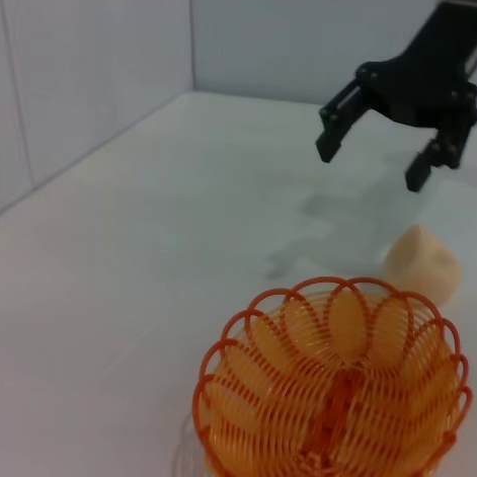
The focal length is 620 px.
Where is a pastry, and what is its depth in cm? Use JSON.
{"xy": [423, 262], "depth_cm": 42.8}
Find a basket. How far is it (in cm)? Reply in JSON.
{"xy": [336, 396], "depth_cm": 33.8}
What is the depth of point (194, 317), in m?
0.435
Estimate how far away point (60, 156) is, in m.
0.628
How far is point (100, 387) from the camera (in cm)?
37.3
